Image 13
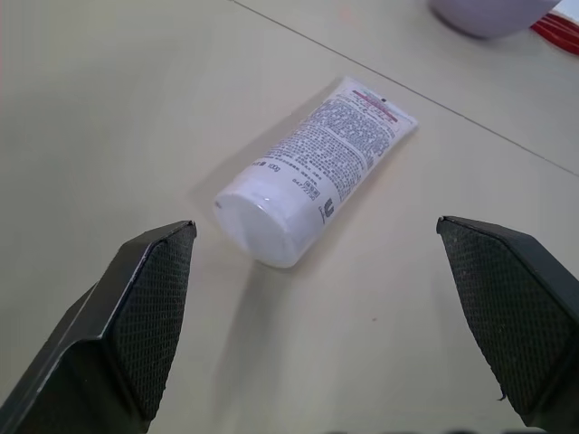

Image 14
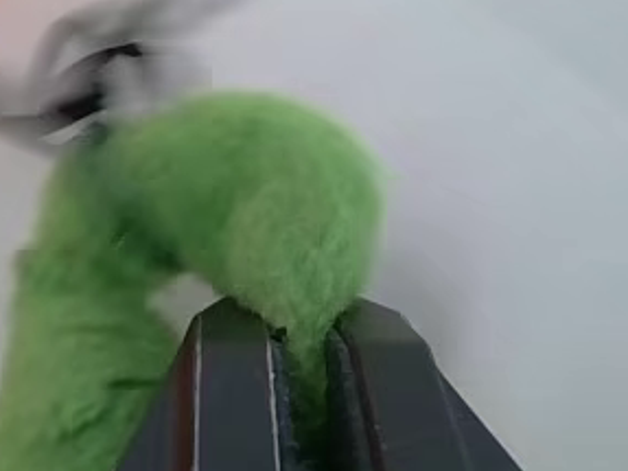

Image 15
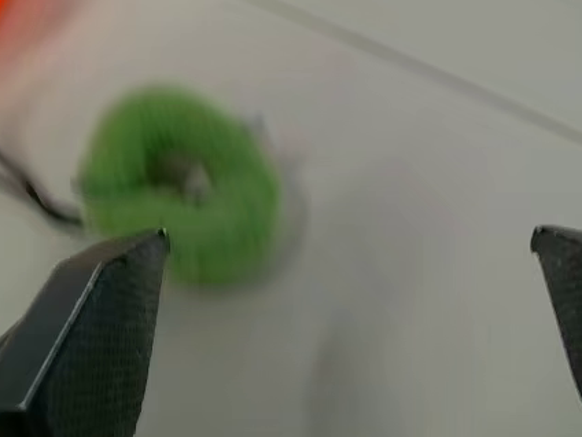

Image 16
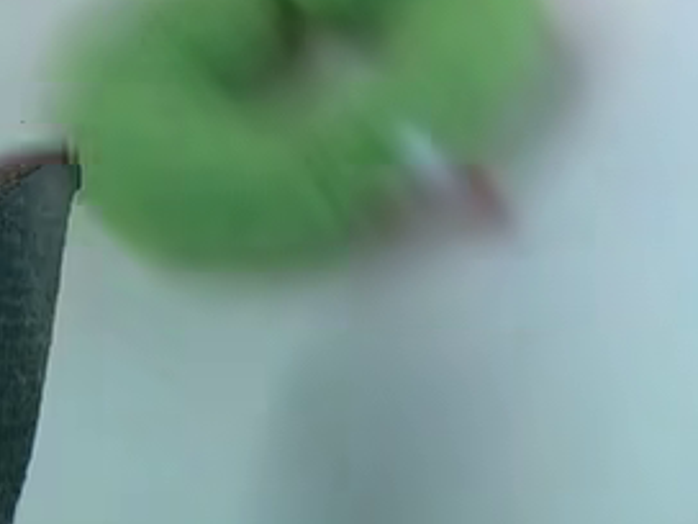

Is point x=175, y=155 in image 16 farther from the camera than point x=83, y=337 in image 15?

Yes.

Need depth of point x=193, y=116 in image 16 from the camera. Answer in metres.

0.143

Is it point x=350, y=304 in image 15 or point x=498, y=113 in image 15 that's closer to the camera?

point x=350, y=304 in image 15

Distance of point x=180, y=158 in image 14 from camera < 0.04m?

No.

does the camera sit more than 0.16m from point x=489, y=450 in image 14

No.

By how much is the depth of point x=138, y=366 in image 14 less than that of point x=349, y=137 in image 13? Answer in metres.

0.088

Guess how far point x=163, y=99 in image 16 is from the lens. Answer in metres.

0.144

